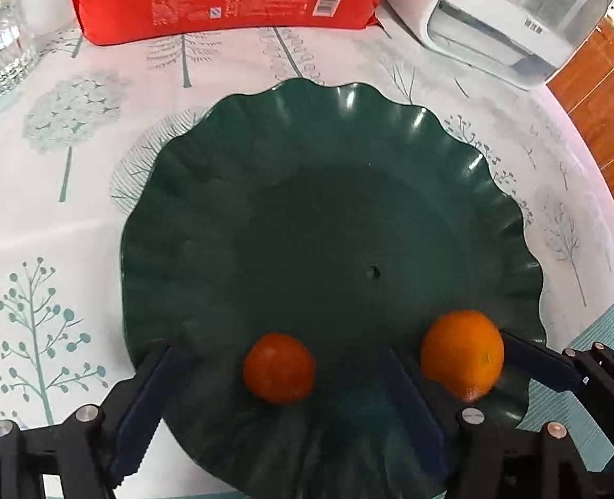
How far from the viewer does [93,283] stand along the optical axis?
5.23 inches

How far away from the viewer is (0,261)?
119mm

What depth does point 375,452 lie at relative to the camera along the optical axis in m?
0.129

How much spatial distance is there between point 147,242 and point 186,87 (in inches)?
5.14

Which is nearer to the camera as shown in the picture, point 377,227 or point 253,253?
point 253,253

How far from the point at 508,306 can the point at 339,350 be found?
11.8 cm

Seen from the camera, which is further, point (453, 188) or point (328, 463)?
point (453, 188)

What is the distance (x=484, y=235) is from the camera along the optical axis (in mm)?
189

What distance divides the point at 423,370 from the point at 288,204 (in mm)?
108

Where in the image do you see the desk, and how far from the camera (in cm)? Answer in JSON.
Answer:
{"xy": [17, 204], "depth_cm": 13.3}

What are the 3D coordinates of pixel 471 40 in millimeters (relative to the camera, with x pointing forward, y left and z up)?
(287, -202, 249)

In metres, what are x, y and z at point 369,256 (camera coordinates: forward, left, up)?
(0.167, -0.033, -0.003)

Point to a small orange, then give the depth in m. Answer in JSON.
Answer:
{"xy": [279, 367], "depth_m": 0.117}

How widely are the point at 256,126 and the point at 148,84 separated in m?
0.100

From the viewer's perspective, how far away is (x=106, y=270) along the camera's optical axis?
137 millimetres

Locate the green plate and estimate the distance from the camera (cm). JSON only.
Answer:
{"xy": [258, 162], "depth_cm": 16.5}

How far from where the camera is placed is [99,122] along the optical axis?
0.166m

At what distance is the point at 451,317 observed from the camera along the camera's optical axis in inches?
5.66

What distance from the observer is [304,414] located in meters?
0.131

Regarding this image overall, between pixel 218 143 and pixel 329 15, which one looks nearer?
pixel 218 143
